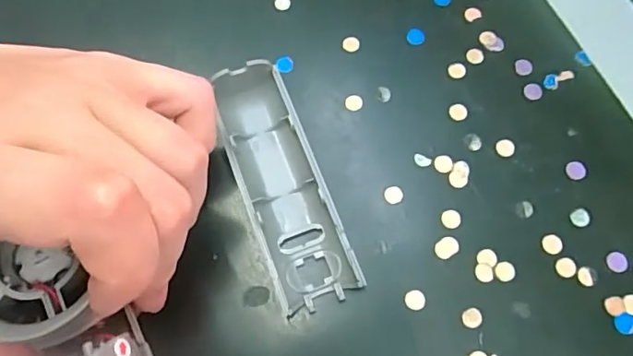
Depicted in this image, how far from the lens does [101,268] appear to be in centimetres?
13.9

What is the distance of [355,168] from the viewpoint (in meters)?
0.234

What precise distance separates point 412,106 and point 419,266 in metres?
0.074

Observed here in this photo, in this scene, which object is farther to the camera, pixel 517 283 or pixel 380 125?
pixel 380 125

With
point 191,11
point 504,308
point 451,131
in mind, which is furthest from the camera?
point 191,11

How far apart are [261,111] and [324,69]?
0.122 feet

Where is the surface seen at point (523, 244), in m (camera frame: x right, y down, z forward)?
(0.087, 0.028, 0.222)

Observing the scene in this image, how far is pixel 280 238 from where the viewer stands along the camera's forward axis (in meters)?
0.220

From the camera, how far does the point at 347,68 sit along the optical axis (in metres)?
0.249

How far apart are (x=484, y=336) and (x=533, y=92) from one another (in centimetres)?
11.3

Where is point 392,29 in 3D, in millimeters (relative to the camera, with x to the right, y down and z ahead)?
(37, -71, 254)

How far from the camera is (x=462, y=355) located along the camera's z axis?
209 mm

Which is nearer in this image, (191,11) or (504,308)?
(504,308)

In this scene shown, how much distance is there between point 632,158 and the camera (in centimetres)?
23.3

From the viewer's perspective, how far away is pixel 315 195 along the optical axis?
0.739 feet

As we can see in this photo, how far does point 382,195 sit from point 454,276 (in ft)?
0.147

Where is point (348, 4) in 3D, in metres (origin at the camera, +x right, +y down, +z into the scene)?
(0.016, -0.086, 0.262)

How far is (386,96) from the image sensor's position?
244mm

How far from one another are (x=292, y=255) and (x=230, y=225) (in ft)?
0.163

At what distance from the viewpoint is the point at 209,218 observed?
25.8cm

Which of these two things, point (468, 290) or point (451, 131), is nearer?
point (468, 290)

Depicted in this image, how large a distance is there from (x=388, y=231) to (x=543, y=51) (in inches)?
4.54

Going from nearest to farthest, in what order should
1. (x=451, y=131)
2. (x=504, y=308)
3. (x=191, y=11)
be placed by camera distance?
(x=504, y=308) < (x=451, y=131) < (x=191, y=11)
